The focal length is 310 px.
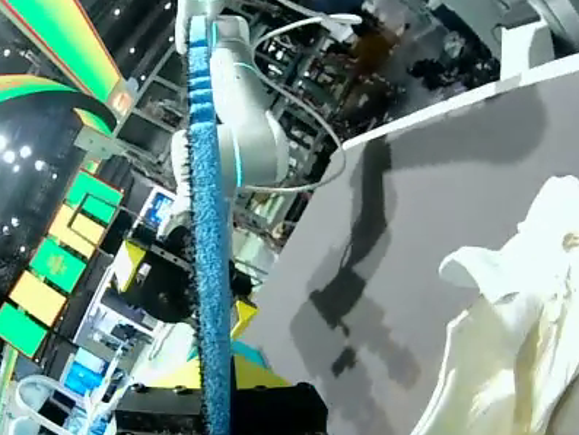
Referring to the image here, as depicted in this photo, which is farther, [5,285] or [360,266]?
[5,285]

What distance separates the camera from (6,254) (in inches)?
176.05

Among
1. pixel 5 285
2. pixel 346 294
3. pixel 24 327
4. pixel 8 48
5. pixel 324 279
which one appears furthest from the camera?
pixel 5 285

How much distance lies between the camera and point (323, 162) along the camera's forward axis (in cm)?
281.8

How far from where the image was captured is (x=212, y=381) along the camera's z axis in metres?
0.064

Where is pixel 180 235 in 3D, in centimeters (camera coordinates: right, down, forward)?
(-11.0, 1.8, 29.9)

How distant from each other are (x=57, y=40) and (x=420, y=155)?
498.0 centimetres

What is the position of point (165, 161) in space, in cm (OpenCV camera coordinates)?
(-92.3, -44.1, 218.2)

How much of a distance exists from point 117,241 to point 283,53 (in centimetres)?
212.6

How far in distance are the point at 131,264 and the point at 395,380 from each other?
31.4cm

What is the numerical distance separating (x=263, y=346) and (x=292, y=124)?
2287mm

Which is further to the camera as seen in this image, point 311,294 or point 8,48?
point 8,48

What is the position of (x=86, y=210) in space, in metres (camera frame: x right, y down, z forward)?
(-1.685, -0.087, 2.194)

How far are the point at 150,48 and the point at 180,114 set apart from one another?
504.8 centimetres

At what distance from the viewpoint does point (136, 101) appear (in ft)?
6.678

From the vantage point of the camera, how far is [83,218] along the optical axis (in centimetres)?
216.9

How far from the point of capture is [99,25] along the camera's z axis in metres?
3.983

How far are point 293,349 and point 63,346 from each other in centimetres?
681.1

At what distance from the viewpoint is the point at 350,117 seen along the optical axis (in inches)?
117.04

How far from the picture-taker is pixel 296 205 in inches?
119.12

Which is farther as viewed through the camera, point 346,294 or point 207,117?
point 346,294

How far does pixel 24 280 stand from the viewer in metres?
4.452

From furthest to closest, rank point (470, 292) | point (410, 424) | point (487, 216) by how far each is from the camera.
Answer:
point (487, 216) → point (470, 292) → point (410, 424)
